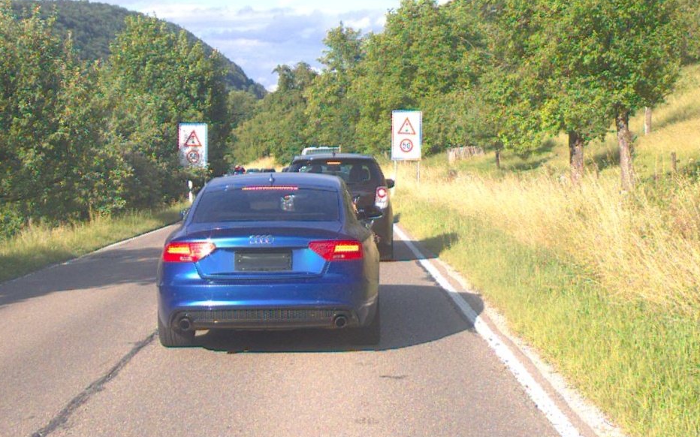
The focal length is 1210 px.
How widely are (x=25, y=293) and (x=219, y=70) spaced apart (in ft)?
158

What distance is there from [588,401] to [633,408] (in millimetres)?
392

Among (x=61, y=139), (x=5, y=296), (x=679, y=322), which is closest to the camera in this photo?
(x=679, y=322)

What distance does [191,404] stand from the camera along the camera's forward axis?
25.6 feet

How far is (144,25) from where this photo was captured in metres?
60.0

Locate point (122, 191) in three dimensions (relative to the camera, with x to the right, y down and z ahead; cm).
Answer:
(-776, -88, 4155)

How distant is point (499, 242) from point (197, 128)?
124 ft

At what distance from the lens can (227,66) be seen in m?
62.1

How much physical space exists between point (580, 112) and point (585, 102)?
4.01 meters

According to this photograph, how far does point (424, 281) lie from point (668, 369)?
7.61 m

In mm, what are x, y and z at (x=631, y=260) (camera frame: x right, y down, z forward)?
(2705, 384, 11625)

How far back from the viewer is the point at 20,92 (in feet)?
96.7

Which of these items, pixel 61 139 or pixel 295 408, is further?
pixel 61 139

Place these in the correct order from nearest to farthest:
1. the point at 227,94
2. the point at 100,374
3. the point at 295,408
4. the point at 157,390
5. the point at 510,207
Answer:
the point at 295,408 → the point at 157,390 → the point at 100,374 → the point at 510,207 → the point at 227,94

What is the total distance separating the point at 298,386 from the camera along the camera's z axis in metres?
8.48

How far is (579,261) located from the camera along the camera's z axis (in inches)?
580

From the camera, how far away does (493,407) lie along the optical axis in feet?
25.0

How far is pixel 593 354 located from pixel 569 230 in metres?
8.44

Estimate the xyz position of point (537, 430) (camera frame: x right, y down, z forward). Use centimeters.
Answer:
(106, 115, 692)

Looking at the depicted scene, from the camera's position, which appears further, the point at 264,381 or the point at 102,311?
the point at 102,311

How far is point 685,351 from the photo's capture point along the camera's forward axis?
8.50 metres

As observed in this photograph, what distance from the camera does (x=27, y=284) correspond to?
53.9 feet
